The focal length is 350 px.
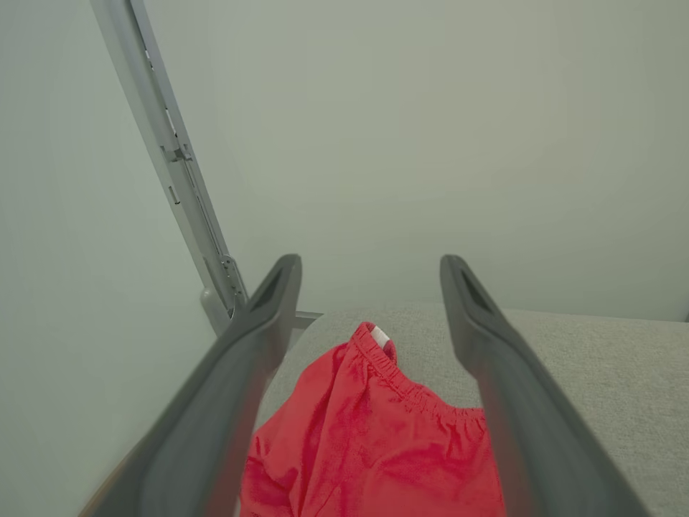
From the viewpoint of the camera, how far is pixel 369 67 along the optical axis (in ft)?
1.75

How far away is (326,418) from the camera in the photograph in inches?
10.78

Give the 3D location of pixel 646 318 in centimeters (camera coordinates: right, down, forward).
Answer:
(57.0, 11.4, 63.3)

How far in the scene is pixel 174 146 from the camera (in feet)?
2.12

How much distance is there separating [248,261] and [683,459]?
2.537 ft

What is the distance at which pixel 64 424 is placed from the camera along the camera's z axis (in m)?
0.46

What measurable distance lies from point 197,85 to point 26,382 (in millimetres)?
524

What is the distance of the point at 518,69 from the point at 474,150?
0.424ft

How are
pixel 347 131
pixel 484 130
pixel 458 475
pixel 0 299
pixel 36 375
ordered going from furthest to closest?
pixel 347 131 > pixel 484 130 > pixel 36 375 > pixel 0 299 > pixel 458 475

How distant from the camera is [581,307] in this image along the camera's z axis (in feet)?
2.16

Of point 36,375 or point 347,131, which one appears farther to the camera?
point 347,131

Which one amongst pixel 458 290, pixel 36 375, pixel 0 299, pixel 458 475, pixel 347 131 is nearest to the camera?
pixel 458 290

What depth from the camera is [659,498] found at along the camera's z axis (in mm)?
221

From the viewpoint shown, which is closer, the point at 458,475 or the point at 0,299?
the point at 458,475

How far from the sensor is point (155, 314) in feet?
1.96

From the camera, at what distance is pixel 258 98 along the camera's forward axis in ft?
2.00

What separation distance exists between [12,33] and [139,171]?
8.67 inches

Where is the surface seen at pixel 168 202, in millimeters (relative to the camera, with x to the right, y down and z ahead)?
(-309, -99, 613)

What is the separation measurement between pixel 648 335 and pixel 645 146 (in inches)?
12.15

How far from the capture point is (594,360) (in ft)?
1.07

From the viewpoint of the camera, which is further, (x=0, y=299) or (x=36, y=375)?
(x=36, y=375)

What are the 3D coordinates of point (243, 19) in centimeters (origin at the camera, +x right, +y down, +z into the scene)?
(-16.2, -38.4, 54.4)

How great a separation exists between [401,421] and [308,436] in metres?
0.07
